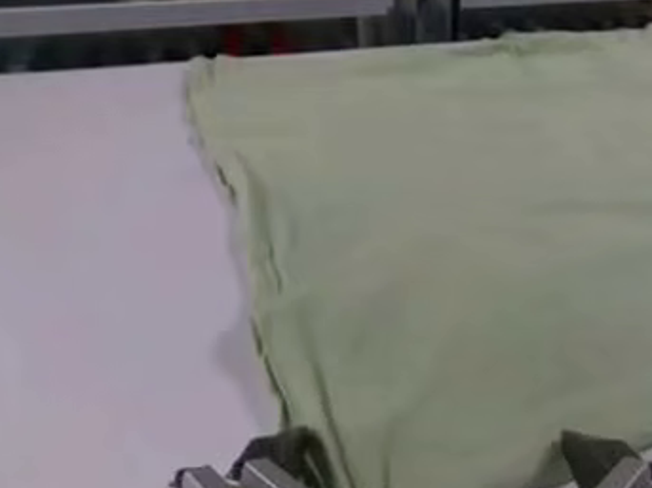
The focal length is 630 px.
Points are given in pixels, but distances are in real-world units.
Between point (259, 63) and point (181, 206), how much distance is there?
23.8cm

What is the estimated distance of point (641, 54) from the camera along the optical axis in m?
0.580

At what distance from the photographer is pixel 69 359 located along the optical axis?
0.893 feet

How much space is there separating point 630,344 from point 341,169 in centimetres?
21.3

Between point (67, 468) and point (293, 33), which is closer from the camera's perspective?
point (67, 468)

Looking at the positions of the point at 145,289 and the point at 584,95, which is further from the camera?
the point at 584,95

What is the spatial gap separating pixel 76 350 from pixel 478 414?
170mm

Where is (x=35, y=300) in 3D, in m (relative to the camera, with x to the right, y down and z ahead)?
(-0.134, 0.027, 0.306)

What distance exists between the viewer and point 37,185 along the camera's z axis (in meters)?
0.400

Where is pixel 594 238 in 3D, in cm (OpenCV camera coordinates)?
(14.3, -0.3, 32.2)

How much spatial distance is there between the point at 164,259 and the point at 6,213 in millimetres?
107

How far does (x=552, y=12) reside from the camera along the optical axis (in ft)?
4.368

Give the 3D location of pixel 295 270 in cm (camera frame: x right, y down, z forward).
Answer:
(-1.4, 1.4, 31.6)

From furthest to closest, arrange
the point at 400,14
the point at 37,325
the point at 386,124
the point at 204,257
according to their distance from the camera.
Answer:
the point at 400,14, the point at 386,124, the point at 204,257, the point at 37,325

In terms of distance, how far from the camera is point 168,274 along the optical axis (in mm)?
320

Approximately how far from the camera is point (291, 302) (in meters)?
0.292

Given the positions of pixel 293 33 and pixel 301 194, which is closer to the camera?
pixel 301 194

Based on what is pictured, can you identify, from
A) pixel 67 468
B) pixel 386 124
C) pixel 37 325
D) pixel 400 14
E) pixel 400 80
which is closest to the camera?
pixel 67 468

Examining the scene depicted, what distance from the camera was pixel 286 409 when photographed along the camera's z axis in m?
0.239

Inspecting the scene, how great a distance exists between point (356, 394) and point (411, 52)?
1.387ft

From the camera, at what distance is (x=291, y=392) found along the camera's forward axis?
24.3cm

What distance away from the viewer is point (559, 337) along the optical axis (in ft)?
0.847

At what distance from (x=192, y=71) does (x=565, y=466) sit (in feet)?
1.478
